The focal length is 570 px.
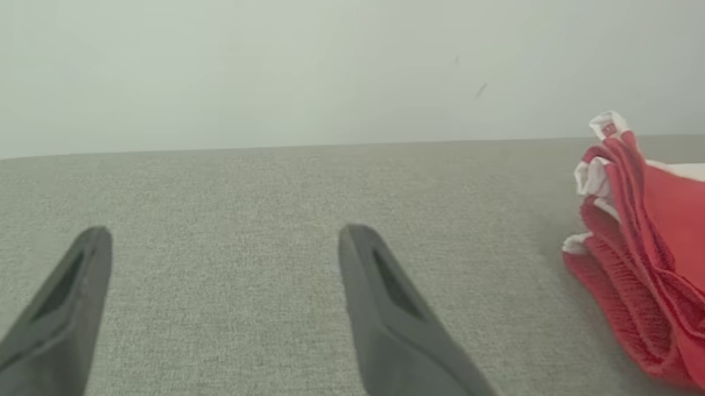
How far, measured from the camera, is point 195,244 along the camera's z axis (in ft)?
1.145

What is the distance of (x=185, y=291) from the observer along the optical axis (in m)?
0.309

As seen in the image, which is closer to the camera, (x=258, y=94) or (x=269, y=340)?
(x=269, y=340)

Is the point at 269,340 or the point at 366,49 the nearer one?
the point at 269,340

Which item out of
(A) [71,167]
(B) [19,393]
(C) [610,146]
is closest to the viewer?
(B) [19,393]

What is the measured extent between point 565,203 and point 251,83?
15.02 inches

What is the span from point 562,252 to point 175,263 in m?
0.227

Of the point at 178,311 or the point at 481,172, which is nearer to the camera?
the point at 178,311

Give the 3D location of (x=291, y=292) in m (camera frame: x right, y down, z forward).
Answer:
(-0.033, 0.053, 0.315)

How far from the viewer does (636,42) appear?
29.19 inches

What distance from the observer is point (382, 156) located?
1.619 feet

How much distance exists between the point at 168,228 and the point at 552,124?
0.549 meters

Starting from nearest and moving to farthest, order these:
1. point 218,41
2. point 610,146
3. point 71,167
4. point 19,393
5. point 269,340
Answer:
point 19,393
point 269,340
point 610,146
point 71,167
point 218,41

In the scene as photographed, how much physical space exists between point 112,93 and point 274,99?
194mm

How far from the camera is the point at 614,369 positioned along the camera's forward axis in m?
0.291

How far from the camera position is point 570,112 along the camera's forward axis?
764 mm

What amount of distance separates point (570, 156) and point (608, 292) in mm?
206

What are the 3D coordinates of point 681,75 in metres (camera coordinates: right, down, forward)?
(0.380, -0.144, 0.770)

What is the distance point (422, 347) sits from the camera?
9.0 centimetres

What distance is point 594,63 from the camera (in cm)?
74.3

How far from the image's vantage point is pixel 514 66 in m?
0.726

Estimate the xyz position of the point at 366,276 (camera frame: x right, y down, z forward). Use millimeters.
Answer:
(2, 14, 105)

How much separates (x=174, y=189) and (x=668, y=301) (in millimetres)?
309
